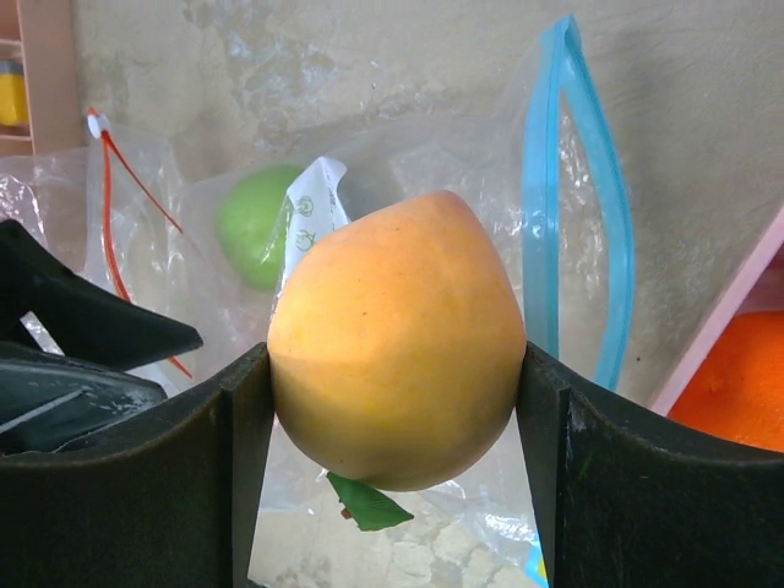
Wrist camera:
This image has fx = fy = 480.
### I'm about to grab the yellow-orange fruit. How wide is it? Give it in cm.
7.1

